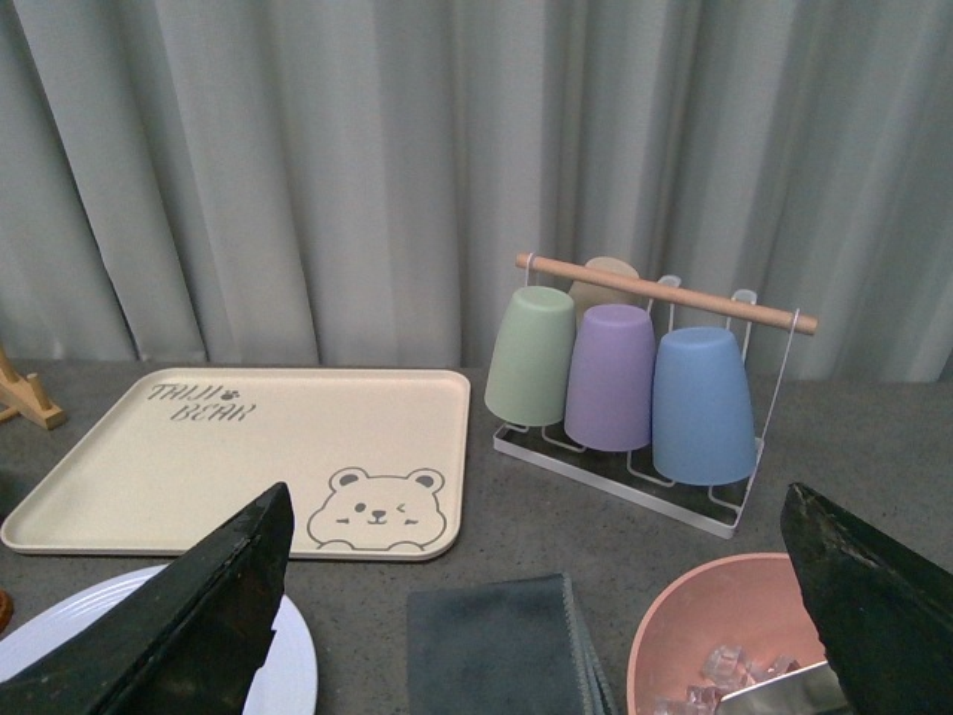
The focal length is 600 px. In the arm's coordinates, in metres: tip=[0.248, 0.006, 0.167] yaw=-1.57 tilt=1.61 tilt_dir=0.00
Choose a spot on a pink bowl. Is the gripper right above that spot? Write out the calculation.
Pink bowl: pixel (736, 599)
Going straight down, the gripper lands: below the image
Offset right in the image ≈ 0.135 m
Offset up in the image ≈ 0.161 m
Image right, in the arm's axes = (cos(yaw), sin(yaw)) = (cos(-1.57), sin(-1.57)) = (0.001, -1.000)
Image up, in the arm's axes = (-sin(yaw), cos(yaw)) = (1.000, 0.001)
Move = offset right × image right + offset up × image up = 0.135 × (0.001, -1.000) + 0.161 × (1.000, 0.001) = (0.161, -0.135) m
Goal = tip + move = (0.248, 0.006) + (0.161, -0.135) = (0.409, -0.129) m
Length of the move = √(0.161² + (-0.135)²) = 0.210 m
Lined up (within 0.02 m)? 0.210 ≥ 0.02, so no
